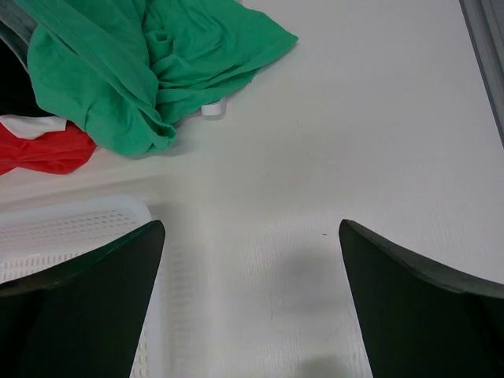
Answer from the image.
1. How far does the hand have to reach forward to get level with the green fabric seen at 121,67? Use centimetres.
Close to 20 centimetres.
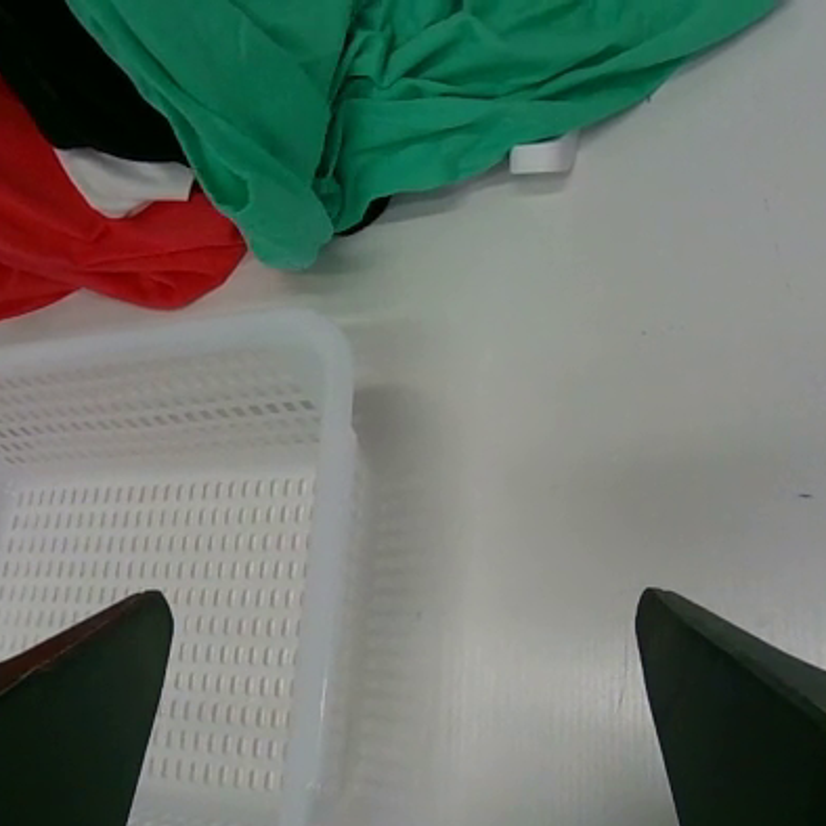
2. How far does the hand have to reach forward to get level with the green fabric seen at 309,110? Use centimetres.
Close to 35 centimetres.
